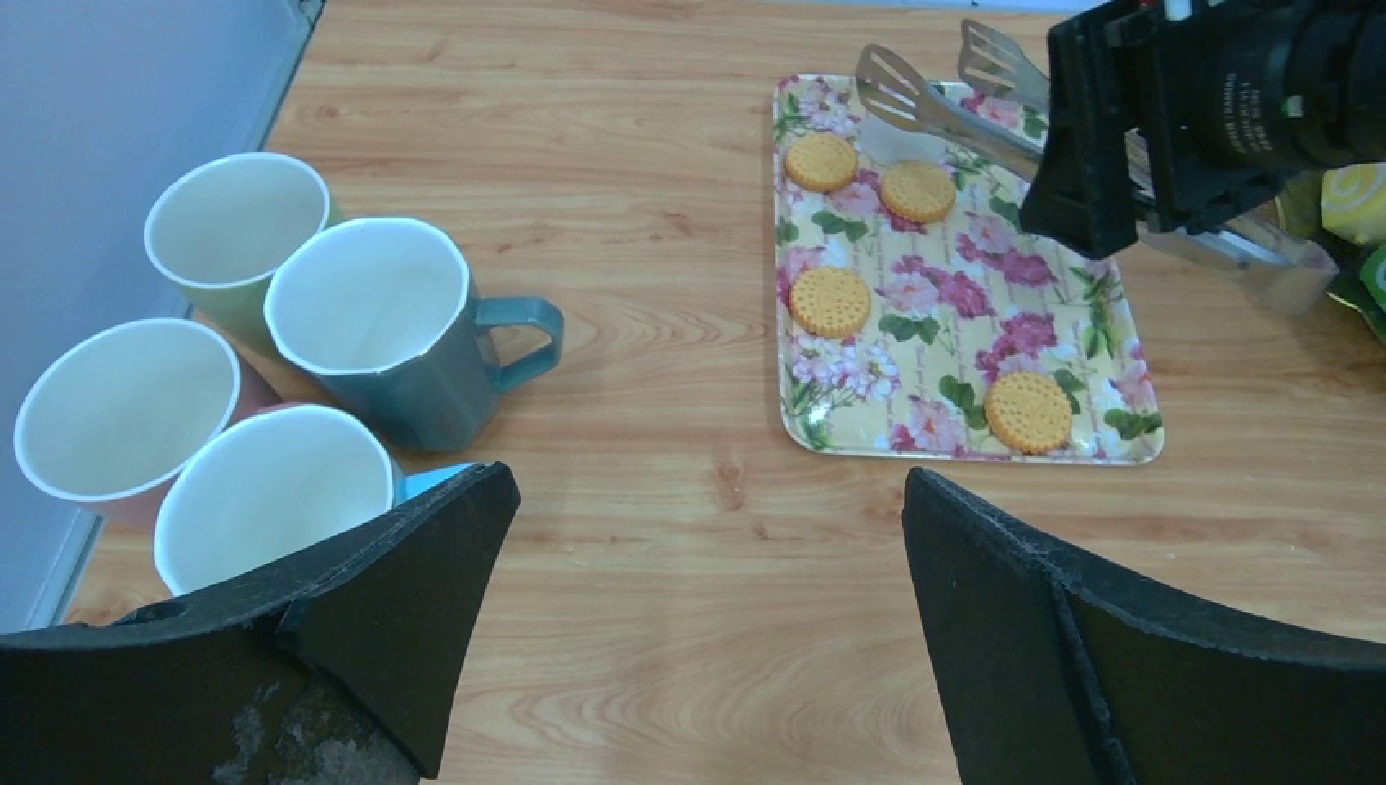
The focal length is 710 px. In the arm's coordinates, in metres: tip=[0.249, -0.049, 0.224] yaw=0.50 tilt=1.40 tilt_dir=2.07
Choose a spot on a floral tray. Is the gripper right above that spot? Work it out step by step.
Floral tray: pixel (994, 306)
Where the gripper would land: (693, 655)
Offset right in the picture: about 0.182 m
Offset up in the picture: about 0.205 m
Picture right, in the arm's axes = (cos(yaw), sin(yaw)) = (cos(0.50), sin(0.50)) = (0.878, 0.479)
Picture up, in the arm's axes = (-sin(yaw), cos(yaw)) = (-0.479, 0.878)
Move = offset right * picture right + offset up * picture up = 0.182 * (0.878, 0.479) + 0.205 * (-0.479, 0.878) = (0.062, 0.267) m
Goal = tip + move = (0.249, -0.049) + (0.062, 0.267) = (0.311, 0.218) m
Distance to move = sqrt(0.062^2 + 0.267^2) = 0.274 m
Lined up (within 0.02 m)? 0.274 >= 0.02, so no
